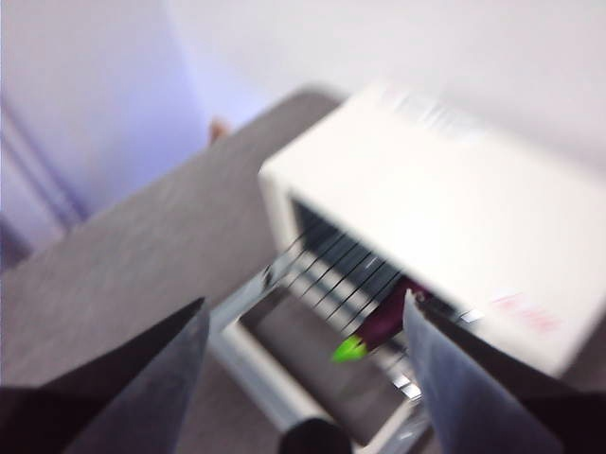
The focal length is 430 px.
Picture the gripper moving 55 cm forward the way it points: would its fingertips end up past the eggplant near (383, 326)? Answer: Yes.
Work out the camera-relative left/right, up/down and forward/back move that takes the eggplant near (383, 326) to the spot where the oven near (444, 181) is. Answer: Right: 6 cm; up: 16 cm; back: 2 cm.
